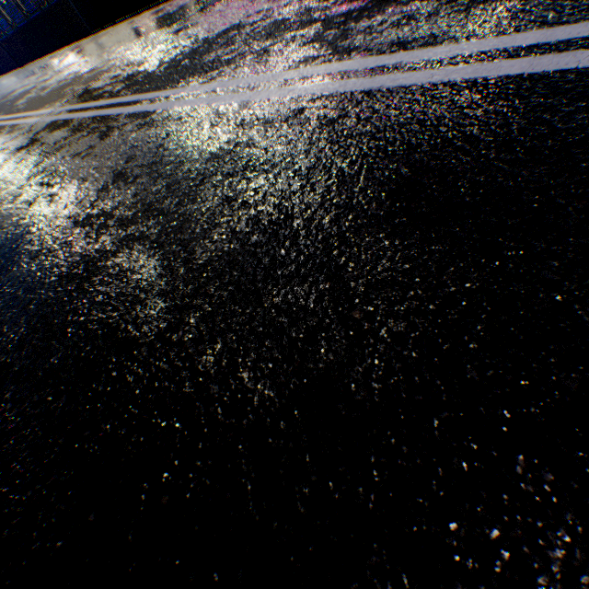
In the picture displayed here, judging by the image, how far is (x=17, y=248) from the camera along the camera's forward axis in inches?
74.0

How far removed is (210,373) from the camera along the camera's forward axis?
859 millimetres

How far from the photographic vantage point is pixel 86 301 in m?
1.28

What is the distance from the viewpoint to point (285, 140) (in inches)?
60.1

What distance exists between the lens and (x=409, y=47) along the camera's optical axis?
5.49ft

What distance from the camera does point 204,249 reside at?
121cm

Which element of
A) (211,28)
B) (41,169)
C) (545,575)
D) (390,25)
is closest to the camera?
(545,575)

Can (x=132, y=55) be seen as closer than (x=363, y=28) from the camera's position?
No

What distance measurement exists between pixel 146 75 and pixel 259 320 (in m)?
4.39

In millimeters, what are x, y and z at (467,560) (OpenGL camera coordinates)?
(285, -438, -484)

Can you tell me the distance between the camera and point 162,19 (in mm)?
7094

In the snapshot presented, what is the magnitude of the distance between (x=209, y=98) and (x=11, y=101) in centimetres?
944

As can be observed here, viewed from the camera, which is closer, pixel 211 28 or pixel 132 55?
pixel 211 28

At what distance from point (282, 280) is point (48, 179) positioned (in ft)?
9.14

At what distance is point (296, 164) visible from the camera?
53.4 inches

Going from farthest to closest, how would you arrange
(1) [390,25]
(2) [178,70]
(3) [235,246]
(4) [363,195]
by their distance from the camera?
(2) [178,70], (1) [390,25], (3) [235,246], (4) [363,195]

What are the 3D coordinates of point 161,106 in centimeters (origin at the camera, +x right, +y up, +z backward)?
(-121, 172, -269)

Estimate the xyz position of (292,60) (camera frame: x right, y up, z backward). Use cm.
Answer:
(-2, 177, -222)

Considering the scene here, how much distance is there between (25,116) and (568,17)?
7523 millimetres

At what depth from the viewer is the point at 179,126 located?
2.21 metres

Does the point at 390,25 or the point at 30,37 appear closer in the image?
the point at 390,25

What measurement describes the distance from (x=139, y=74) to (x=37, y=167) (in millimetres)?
2071

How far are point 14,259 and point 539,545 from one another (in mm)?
2568
